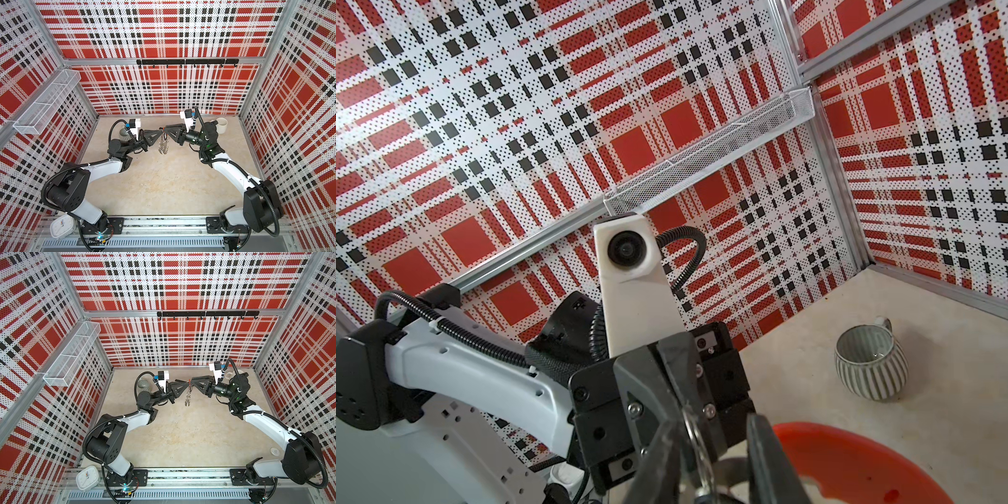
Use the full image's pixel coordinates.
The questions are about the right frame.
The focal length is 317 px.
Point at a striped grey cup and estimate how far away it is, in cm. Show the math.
Location: (871, 363)
Opposite edges: (839, 377), (902, 350)
Size in pixels = √((902 - 839)² + (377 - 350)²) = 69 px
Real size ≈ 9.6 cm
Depth = focal length · real size / size in pixels = 317 · 9.6 / 69 = 44.1 cm
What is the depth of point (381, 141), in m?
0.557
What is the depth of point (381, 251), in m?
0.590
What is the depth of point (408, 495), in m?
0.709
